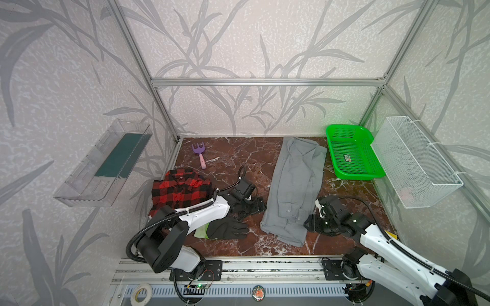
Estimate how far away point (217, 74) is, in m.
0.96
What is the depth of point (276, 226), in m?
0.86
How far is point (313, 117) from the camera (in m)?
1.19
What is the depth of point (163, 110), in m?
1.08
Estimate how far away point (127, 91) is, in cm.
83.7
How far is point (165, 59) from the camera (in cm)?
89.7
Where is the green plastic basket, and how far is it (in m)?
(354, 155), 1.144 m
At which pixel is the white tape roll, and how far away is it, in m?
(142, 294), 0.712 m
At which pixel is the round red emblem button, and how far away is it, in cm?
(258, 290), 71.0 cm
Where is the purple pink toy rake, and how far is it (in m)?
(199, 150), 1.175 m
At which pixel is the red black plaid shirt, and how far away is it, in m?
(185, 185), 0.927 m
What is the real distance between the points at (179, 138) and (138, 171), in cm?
40.8
